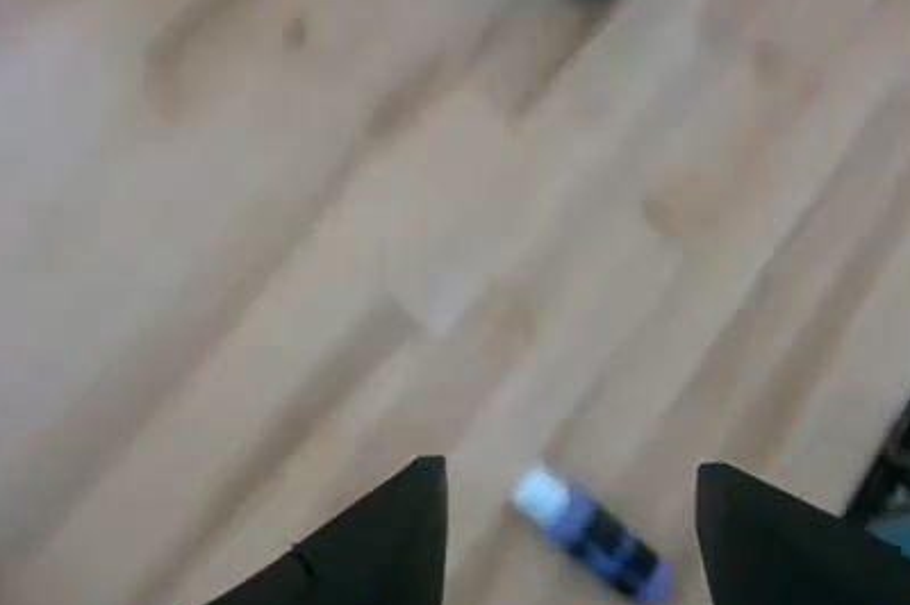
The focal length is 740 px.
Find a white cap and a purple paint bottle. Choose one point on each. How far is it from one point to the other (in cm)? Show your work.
White cap: pixel (542, 499), depth ≈ 40.3 cm
Purple paint bottle: pixel (578, 524), depth ≈ 40.2 cm
Difference in the image plane ≈ 2.4 cm
Depth difference = 40.3 - 40.2 = 0.1 cm
Straight-line distance = sqrt(difference in the image plane^2 + depth difference^2) = sqrt(2.4^2 + 0.1^2) = 2.4 cm
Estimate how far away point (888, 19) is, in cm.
51.1
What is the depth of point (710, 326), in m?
0.463
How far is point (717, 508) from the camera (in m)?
0.098
